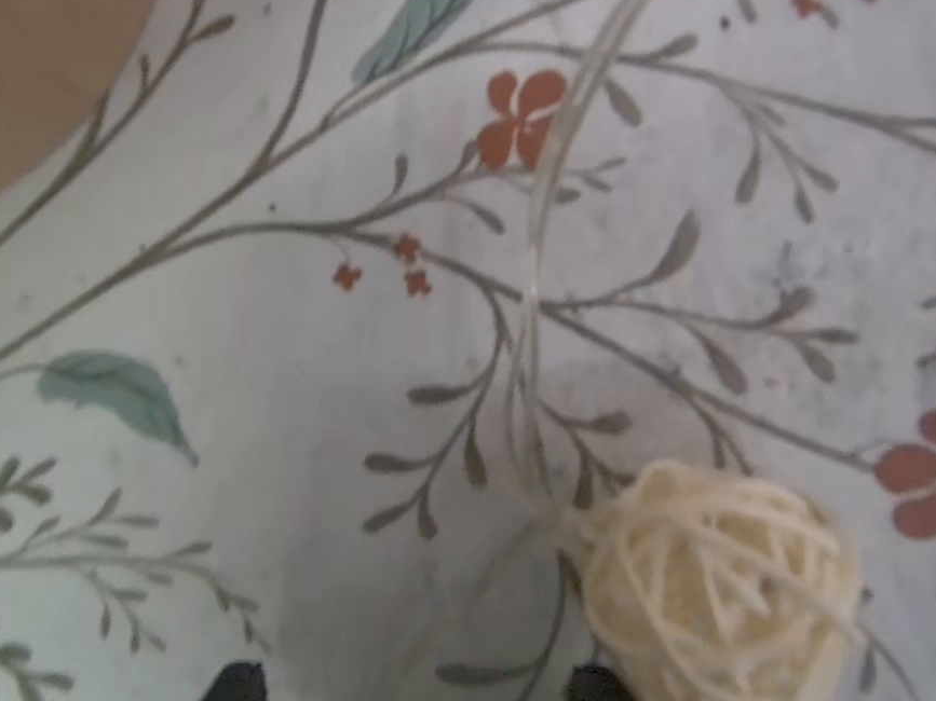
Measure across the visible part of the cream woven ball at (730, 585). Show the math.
Real size ≈ 3.0 cm
Opposite edges: (618, 671), (826, 514)
Apparent size = sqrt((826 - 618)^2 + (671 - 514)^2) = 261 px
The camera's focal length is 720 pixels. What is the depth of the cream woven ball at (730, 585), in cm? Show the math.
Depth = focal length * real size / apparent size = 720 * 3.0 / 261 = 8.3 cm
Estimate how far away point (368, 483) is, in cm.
10.9
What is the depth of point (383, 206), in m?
0.111
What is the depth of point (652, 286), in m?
0.107
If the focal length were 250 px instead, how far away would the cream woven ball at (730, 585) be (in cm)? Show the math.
Depth = focal length * real size / apparent size = 250 * 3.0 / 261 = 2.9 cm
